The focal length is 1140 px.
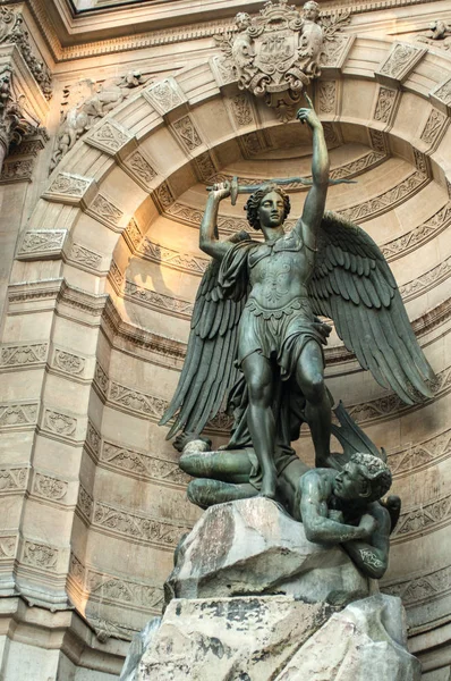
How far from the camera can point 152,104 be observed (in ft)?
36.1

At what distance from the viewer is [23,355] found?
9727 millimetres

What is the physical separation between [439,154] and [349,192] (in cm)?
125

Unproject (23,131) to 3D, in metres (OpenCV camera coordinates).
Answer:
(-1.94, -2.00, 10.94)

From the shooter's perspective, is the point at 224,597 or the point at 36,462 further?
the point at 36,462

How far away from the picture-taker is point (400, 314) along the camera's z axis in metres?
9.30

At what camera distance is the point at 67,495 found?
9062 millimetres

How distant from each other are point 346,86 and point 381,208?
1.20 meters

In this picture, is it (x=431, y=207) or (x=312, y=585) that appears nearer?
(x=312, y=585)

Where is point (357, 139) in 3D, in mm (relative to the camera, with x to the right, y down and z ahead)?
(1277, -1945, 11047)

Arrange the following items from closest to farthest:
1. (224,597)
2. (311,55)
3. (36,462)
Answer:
(224,597) < (36,462) < (311,55)

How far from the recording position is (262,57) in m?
10.9

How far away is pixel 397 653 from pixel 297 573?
80cm

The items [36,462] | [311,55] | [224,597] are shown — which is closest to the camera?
[224,597]

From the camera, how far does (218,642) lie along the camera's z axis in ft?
21.8

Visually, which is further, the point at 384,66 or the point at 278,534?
the point at 384,66

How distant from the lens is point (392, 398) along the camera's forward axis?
31.9 feet

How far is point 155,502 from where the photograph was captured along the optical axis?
380 inches

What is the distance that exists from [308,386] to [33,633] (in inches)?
105

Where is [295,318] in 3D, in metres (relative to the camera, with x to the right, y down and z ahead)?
(0.51, -0.16, 8.30)

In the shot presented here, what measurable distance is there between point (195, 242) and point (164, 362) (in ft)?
5.00

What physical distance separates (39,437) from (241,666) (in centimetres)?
331

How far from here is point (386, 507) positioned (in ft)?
26.2
